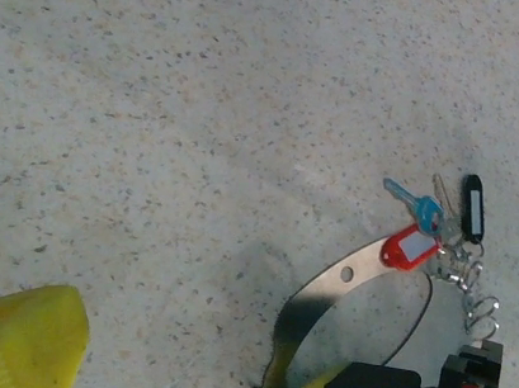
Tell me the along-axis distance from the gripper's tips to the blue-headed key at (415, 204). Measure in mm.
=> 197
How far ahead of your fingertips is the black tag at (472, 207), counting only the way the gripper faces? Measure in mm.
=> 213
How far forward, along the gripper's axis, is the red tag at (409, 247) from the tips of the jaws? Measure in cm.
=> 17.5
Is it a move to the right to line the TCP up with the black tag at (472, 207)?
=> yes
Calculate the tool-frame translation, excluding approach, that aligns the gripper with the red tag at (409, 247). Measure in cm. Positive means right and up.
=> (+5.1, -13.2)
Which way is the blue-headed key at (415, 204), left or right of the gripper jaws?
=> right
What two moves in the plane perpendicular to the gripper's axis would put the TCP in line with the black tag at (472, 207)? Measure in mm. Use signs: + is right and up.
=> (+100, -128)
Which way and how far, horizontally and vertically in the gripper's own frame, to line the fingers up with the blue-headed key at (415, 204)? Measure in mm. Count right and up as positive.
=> (+57, -115)
